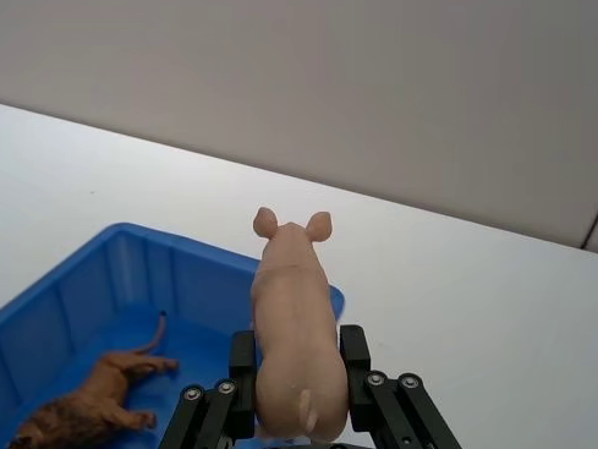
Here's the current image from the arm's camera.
Question: distance camera the point at 582,382
In mm, please. Answer in a sentence.
Answer: I'd estimate 360 millimeters.

Question: How far is the point at 313,34 from me, looking through this camera? In mm, please. Tell me briefly.
Answer: Somewhere near 499 millimeters.

Question: Need depth of the point at 362,343 from the camera. In mm, please. Answer in a sentence.
Answer: I'd say 161 millimeters.

Question: distance from camera to the point at 391,333? In mm, please. Tell me briefly.
Answer: 383 millimeters or so.

Question: For this image, is the camera closer to the point at 329,184 or not, when compared with the point at 80,409?
Answer: no

Question: How distant is the point at 80,409 from the point at 582,382? In mm, please. Tell me briefly.
Answer: Roughly 345 millimeters.

